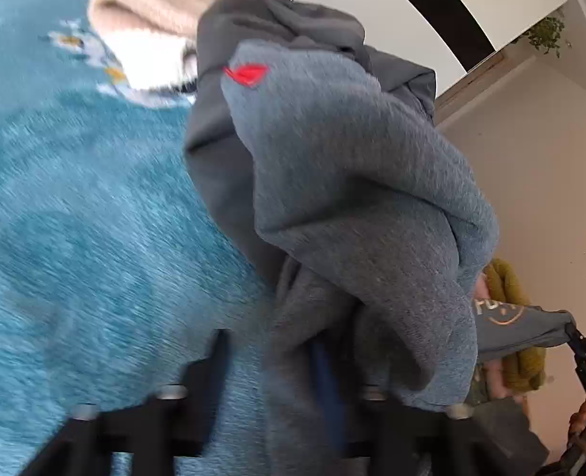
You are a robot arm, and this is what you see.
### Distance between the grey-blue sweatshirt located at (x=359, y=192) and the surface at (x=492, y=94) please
381.0 centimetres

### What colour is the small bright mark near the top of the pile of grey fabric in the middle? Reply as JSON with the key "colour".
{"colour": "red"}

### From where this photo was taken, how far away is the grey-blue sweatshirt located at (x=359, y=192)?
9.1 centimetres

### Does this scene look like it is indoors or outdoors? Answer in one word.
Indoors

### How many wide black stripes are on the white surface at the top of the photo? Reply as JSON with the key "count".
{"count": 1}

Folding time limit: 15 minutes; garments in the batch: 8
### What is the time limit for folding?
The time limit for folding is 15 minutes.

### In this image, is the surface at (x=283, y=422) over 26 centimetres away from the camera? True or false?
false

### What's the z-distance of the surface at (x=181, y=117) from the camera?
19.9 centimetres

